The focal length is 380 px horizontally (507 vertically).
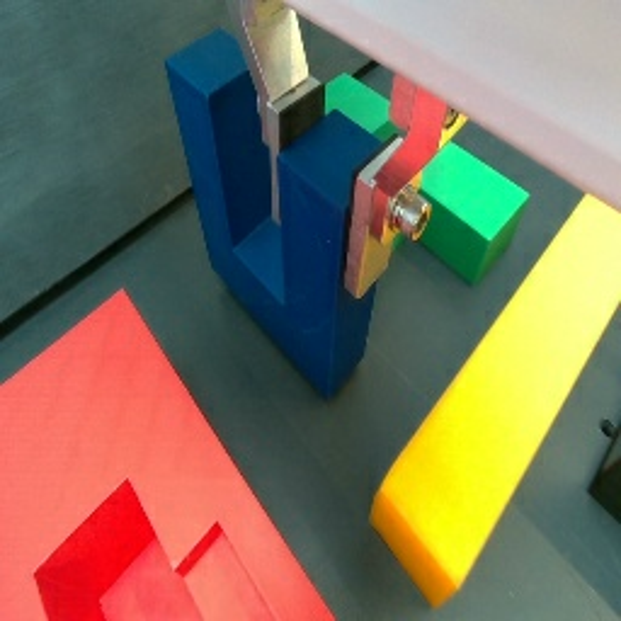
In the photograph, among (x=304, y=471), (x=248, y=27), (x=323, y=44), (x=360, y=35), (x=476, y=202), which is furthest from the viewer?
(x=323, y=44)

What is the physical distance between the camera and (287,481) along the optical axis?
185mm

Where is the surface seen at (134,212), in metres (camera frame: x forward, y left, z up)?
(0.261, 0.116, 0.052)

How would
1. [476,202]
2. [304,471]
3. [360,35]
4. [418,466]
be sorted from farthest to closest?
[476,202], [304,471], [418,466], [360,35]

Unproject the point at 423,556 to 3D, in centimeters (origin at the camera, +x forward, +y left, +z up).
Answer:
(14.1, -4.5, -6.8)

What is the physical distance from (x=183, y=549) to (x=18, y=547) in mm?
55

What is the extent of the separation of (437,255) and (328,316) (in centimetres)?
12.0

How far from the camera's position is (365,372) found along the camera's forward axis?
211mm

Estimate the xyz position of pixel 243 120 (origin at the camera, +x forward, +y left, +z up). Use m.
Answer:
(0.175, 0.027, 0.067)

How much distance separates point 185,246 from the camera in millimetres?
263

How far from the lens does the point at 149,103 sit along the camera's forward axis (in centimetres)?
26.4

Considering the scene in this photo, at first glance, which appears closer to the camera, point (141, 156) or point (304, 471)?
point (304, 471)

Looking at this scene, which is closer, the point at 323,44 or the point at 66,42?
the point at 66,42

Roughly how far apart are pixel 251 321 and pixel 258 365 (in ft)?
0.08

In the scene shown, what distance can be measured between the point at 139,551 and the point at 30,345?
5.18 inches

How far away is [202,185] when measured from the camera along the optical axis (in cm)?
19.9

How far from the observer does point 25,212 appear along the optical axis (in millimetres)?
231

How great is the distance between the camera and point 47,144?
235mm

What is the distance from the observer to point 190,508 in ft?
0.42

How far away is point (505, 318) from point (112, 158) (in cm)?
24.9

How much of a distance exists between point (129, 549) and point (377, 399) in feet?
0.42

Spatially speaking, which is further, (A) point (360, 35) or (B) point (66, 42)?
(B) point (66, 42)

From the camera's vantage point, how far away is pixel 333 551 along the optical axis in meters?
0.17
